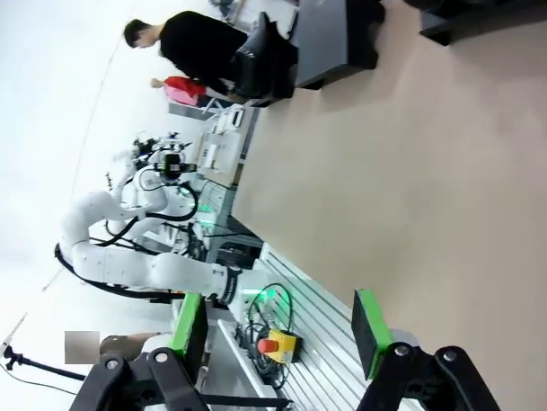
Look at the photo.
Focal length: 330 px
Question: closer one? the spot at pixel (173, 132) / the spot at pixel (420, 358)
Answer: the spot at pixel (420, 358)

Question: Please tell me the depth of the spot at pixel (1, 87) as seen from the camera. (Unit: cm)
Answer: 301 centimeters

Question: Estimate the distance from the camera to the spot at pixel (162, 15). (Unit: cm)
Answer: 363 centimeters

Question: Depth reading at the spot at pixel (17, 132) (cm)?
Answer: 326 centimeters

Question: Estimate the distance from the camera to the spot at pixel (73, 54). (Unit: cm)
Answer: 332 centimeters

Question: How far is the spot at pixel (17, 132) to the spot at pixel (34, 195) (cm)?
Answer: 89 centimeters

